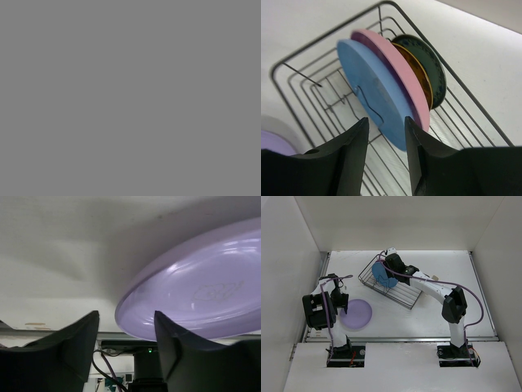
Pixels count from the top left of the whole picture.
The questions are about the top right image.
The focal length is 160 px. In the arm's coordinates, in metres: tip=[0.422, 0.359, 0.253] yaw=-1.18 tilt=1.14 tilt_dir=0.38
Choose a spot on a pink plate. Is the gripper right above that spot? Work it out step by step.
Pink plate: at (401, 78)
Where the gripper would land: (387, 133)
Gap right in the image ~ 0.015 m
Gap up in the image ~ 0.041 m
Image right, in the arm's axes = (cos(yaw), sin(yaw)) = (cos(-1.18), sin(-1.18)) = (0.381, -0.925)
Image up, in the arm's axes = (-sin(yaw), cos(yaw)) = (0.925, 0.381)
Move = gap right * image right + gap up * image up = 0.015 * (0.381, -0.925) + 0.041 * (0.925, 0.381) = (0.044, 0.002) m
Target = tip + move = (0.422, 0.359) + (0.044, 0.002) = (0.466, 0.361) m
Distance to move = sqrt(0.044**2 + 0.002**2) = 0.044 m
Lined up (within 0.02 m)? 0.044 >= 0.02, so no
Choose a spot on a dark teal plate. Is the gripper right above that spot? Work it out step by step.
Dark teal plate: at (428, 61)
Where the gripper would land: (387, 133)
Gap right in the image ~ 0.062 m
Gap up in the image ~ 0.098 m
Image right, in the arm's axes = (cos(yaw), sin(yaw)) = (cos(-1.18), sin(-1.18)) = (0.381, -0.925)
Image up, in the arm's axes = (-sin(yaw), cos(yaw)) = (0.925, 0.381)
Move = gap right * image right + gap up * image up = 0.062 * (0.381, -0.925) + 0.098 * (0.925, 0.381) = (0.114, -0.020) m
Target = tip + move = (0.422, 0.359) + (0.114, -0.020) = (0.536, 0.339) m
Distance to move = sqrt(0.114**2 + (-0.020)**2) = 0.116 m
Lined up (within 0.02 m)? 0.116 >= 0.02, so no
